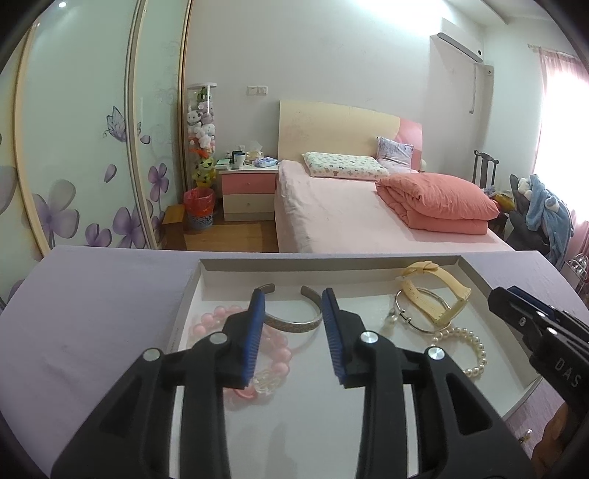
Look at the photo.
the pink bed seen at [342, 217] camera distance: 109.3 centimetres.
depth to the shallow white tray seen at [475, 275]: 21.9 centimetres.
farthest of the point at [102, 234] and the point at [271, 207]: The point at [271, 207].
direct distance the point at [422, 144]–the pink bed seen at [342, 217]: 179.6 centimetres.
camera depth of the point at [422, 144]: 204.9 centimetres.
the point at [165, 297] vs the point at [213, 66] farther: The point at [213, 66].
